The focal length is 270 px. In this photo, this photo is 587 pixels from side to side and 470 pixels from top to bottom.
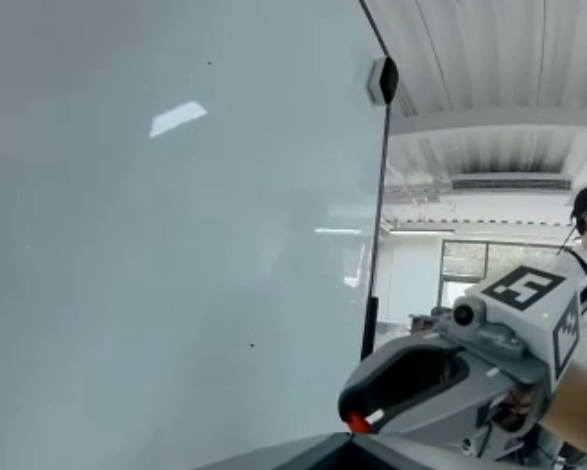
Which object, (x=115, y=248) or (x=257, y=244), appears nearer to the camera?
(x=115, y=248)

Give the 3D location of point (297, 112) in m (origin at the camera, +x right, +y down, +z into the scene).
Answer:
(0.001, -0.144, 0.320)

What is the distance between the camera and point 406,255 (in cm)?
488.0

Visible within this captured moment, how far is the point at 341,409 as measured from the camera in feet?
0.46

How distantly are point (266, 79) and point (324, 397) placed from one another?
414 millimetres

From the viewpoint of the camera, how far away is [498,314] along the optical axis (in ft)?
0.50

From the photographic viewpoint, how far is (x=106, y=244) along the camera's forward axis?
0.518 feet

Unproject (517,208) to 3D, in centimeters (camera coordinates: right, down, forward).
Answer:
(322.7, -55.4, 322.9)

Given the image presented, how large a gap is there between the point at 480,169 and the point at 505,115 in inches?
50.96

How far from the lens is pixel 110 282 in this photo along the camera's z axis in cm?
15.7

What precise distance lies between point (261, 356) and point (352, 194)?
0.29 m

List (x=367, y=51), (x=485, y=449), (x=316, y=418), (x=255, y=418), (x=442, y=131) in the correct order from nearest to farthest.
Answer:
1. (x=485, y=449)
2. (x=255, y=418)
3. (x=316, y=418)
4. (x=367, y=51)
5. (x=442, y=131)

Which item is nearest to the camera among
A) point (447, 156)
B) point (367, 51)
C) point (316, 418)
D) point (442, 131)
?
point (316, 418)

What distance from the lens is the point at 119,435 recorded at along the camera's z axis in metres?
0.14

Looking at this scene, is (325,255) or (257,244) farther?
(325,255)

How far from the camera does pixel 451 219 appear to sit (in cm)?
435.6

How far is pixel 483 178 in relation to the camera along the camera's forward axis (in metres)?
2.94

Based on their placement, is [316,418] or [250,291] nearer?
[250,291]

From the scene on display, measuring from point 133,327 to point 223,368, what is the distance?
0.09 m

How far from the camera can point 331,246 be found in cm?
38.1

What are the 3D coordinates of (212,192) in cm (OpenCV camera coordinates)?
(-6.5, -3.5, 22.6)

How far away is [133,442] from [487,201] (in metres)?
4.32

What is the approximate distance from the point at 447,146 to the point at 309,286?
3.26 metres
